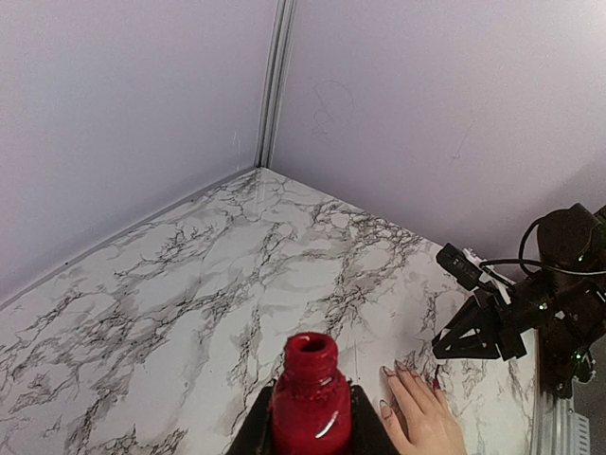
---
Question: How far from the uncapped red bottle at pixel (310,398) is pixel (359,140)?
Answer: About 67.9 cm

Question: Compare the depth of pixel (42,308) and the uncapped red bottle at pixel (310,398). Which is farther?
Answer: Pixel (42,308)

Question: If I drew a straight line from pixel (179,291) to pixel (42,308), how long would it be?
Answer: About 21.3 cm

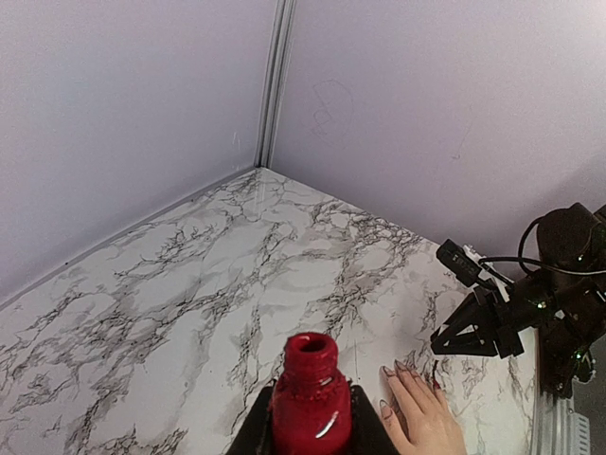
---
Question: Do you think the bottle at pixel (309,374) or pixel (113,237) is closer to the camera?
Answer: The bottle at pixel (309,374)

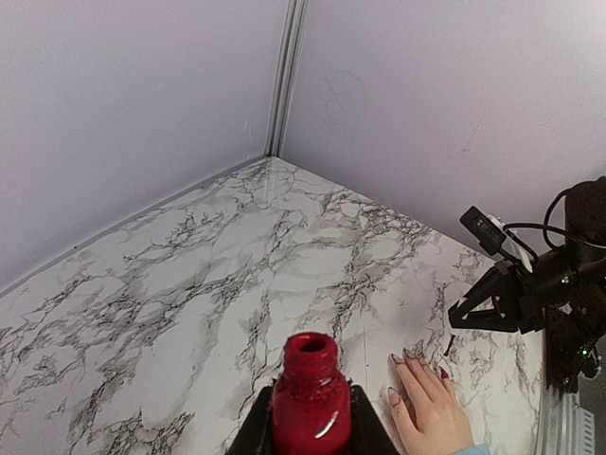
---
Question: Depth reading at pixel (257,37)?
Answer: About 58.6 cm

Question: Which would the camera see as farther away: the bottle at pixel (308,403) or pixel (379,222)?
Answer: Pixel (379,222)

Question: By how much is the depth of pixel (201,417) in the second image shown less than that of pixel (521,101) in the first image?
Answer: 19.5 cm

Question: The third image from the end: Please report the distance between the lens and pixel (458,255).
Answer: About 31.6 cm

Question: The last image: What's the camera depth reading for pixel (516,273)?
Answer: About 29.4 cm

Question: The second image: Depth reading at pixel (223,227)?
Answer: About 56.1 cm

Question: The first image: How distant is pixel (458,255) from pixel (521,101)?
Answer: About 40.4 cm

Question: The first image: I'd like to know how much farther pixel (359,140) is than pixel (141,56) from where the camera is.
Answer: About 28.6 cm

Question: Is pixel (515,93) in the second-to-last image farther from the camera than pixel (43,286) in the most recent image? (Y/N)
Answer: Y

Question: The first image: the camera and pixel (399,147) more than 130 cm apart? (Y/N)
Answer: N

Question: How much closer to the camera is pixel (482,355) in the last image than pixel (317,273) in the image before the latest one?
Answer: 11.2 cm

